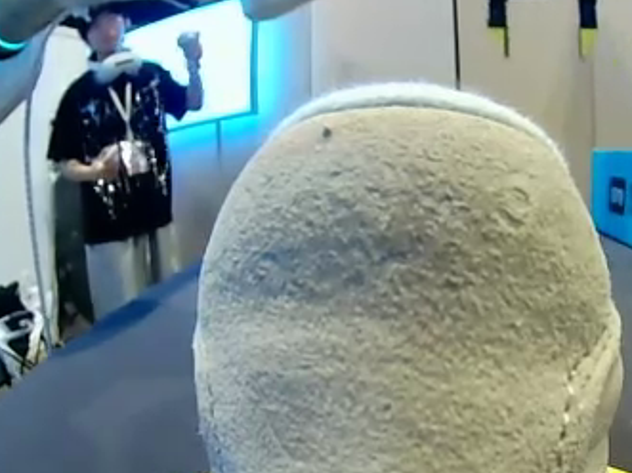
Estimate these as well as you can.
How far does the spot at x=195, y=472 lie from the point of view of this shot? 0.15 metres
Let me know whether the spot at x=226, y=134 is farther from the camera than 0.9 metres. Yes
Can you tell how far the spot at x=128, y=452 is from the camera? 0.17 metres
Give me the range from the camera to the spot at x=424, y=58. 1.58 metres
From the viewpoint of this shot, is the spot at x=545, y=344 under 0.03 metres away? No
